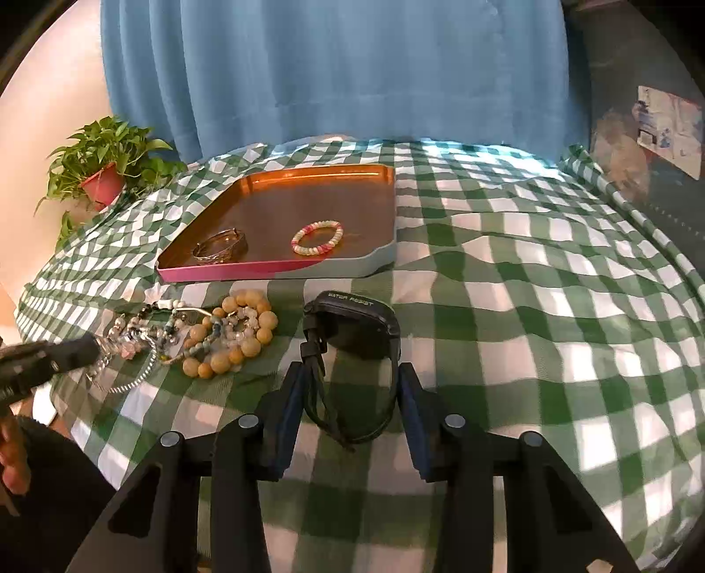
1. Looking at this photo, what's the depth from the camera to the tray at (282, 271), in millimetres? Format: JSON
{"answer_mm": 199}
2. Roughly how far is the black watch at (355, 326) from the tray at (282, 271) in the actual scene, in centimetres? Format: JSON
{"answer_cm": 9.9}
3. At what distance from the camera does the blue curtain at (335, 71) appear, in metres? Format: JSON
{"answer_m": 0.417}
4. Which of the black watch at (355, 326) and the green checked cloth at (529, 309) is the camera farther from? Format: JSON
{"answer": "green checked cloth"}
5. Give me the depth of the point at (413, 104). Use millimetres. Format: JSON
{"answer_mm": 408}
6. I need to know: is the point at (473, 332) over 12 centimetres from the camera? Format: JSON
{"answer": true}
